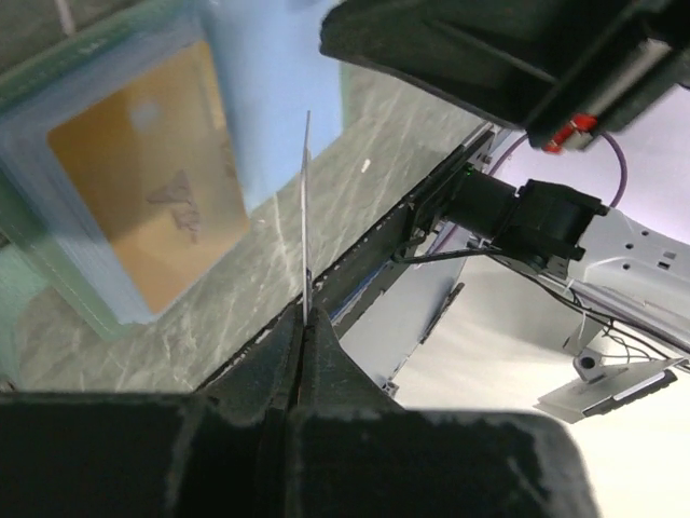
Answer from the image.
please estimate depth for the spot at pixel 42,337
15.5 cm
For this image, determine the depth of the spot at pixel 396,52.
16.3 cm
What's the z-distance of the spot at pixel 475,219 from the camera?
49.3 cm
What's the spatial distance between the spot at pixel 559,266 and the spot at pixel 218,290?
33.8 cm
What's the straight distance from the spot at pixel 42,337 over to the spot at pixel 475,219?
42.0 cm
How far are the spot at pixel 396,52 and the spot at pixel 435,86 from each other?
1.9 cm
